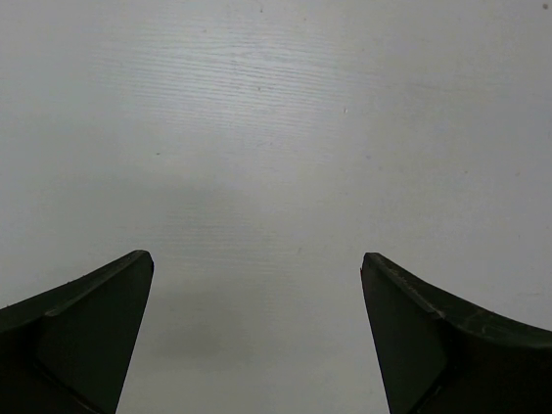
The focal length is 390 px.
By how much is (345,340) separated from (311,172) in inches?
7.47

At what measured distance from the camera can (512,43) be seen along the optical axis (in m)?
0.418

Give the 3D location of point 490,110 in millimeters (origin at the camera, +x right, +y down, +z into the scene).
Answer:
(234, -105, 422)

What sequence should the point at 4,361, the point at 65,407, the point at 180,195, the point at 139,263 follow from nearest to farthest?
the point at 4,361 → the point at 65,407 → the point at 139,263 → the point at 180,195

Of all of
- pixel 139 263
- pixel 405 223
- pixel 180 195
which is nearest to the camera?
pixel 139 263

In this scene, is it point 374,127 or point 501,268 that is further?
point 501,268

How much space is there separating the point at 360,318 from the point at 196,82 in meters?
0.301

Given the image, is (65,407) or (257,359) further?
(257,359)

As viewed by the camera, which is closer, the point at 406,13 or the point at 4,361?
the point at 4,361

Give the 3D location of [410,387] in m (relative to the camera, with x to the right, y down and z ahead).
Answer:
(0.035, 0.047, 0.098)

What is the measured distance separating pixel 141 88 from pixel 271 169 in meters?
0.145

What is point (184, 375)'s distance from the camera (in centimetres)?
39.8

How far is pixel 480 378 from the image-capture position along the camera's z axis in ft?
0.216

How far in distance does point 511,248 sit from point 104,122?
46.1cm

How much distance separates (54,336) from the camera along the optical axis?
0.083 metres

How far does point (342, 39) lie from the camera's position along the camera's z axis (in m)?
0.386

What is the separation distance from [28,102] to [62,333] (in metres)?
0.335

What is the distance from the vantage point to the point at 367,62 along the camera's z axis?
0.393 meters

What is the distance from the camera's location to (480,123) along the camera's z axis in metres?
0.422

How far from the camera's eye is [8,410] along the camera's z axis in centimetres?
6.9

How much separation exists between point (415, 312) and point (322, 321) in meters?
0.337

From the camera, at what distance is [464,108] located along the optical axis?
416mm

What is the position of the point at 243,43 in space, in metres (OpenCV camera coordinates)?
(-0.031, -0.156, 0.370)
